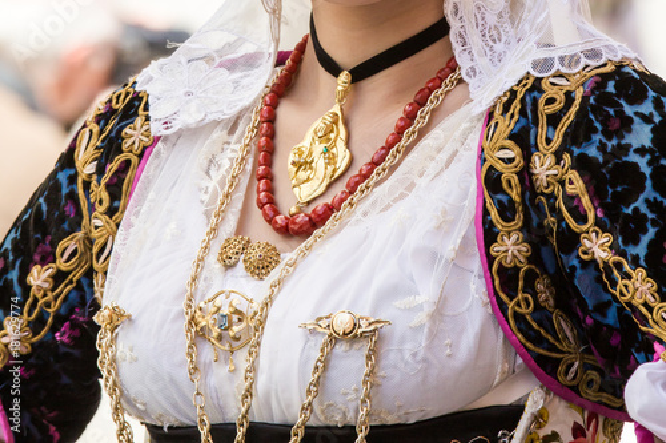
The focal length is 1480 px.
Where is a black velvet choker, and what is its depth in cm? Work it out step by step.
Pixel: (384, 55)
Endpoints: (320, 64), (448, 33)
Span in the image = √((448 − 320)² + (64 − 33)²) = 132 px
Actual span ≈ 11.0 cm
Distance = focal length × actual span / span in the image = 1480 × 11.0 / 132 = 123.3 cm
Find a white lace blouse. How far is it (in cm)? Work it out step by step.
Pixel: (340, 273)
Endpoints: (104, 297), (484, 289)
Span in the image = √((484 − 104)² + (297 − 289)²) = 380 px
Actual span ≈ 29.2 cm
Distance = focal length × actual span / span in the image = 1480 × 29.2 / 380 = 113.7 cm
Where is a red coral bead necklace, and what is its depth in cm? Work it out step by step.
Pixel: (354, 181)
Endpoints: (259, 202), (453, 59)
Span in the image = √((453 − 259)² + (202 − 59)²) = 241 px
Actual span ≈ 20.0 cm
Distance = focal length × actual span / span in the image = 1480 × 20.0 / 241 = 122.8 cm
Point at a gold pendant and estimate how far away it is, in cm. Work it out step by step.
Pixel: (321, 150)
Endpoints: (300, 205), (350, 76)
Span in the image = √((350 − 300)² + (205 − 76)²) = 138 px
Actual span ≈ 11.7 cm
Distance = focal length × actual span / span in the image = 1480 × 11.7 / 138 = 125.5 cm
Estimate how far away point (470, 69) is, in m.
1.192
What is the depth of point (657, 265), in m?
1.046
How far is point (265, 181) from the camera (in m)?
1.252
